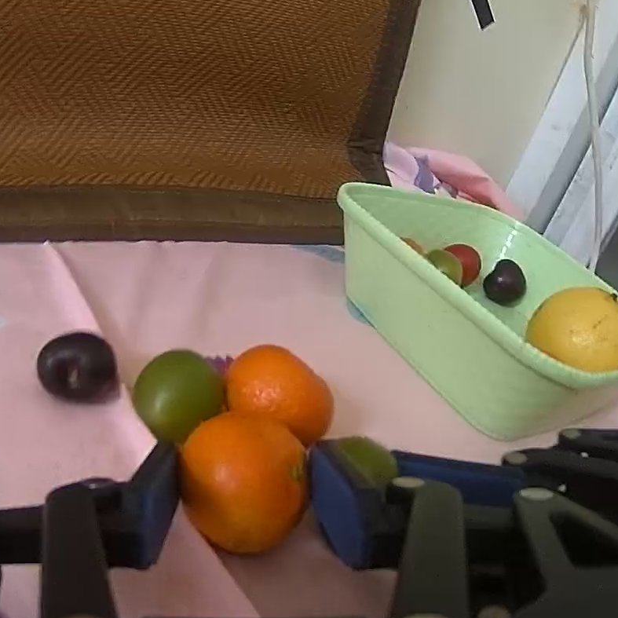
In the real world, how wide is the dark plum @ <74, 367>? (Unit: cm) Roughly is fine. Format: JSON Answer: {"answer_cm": 3}
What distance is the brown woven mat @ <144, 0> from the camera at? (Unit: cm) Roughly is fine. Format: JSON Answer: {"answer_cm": 30}
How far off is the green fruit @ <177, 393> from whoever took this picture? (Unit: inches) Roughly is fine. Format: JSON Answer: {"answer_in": 7}
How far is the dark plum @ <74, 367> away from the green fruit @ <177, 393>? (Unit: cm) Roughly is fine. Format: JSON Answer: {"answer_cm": 3}
